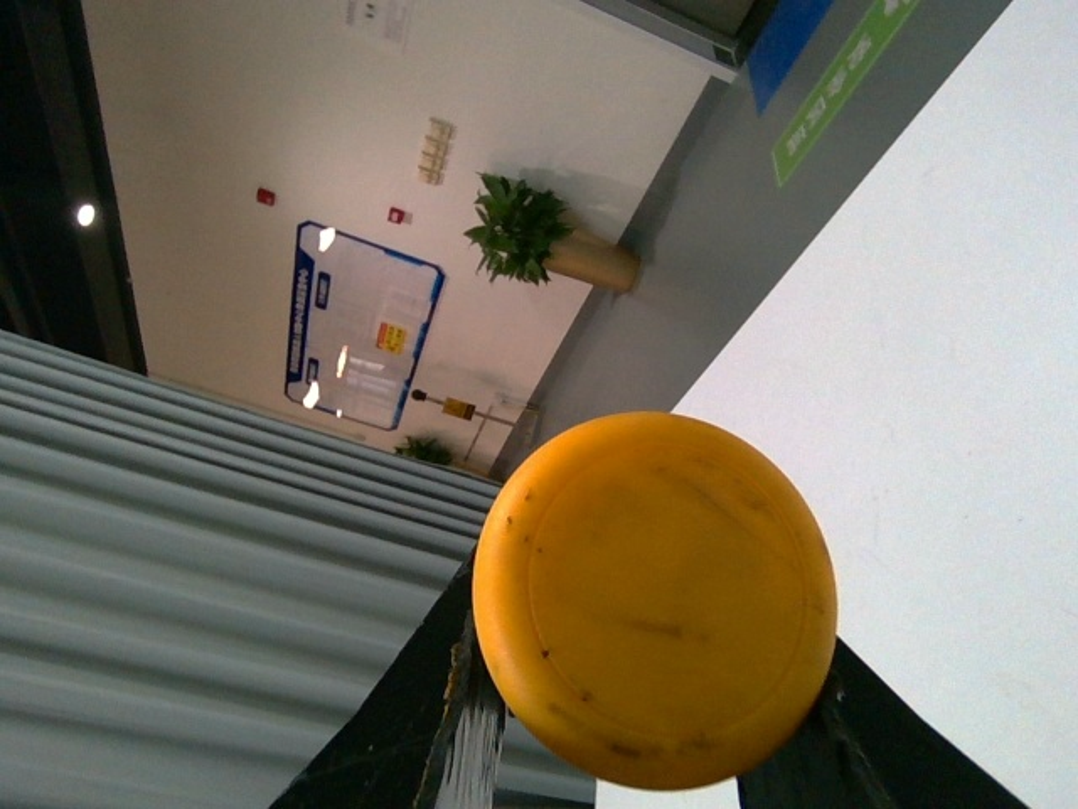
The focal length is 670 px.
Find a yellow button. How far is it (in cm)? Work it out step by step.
Position in the image: (656, 594)
Endpoints: (472, 601), (836, 601)
Apparent span = 836 - 472 = 364 px
Physical span ≈ 3.9 cm
Distance from the camera = focal length × physical span / apparent span = 670 × 3.9 / 364 = 7.2 cm
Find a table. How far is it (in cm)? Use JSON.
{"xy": [944, 304], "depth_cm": 40.4}
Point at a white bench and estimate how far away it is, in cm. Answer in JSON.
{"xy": [944, 337], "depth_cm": 39.6}
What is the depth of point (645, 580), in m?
0.07
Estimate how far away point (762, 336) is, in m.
0.62
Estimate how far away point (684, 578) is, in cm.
7.0
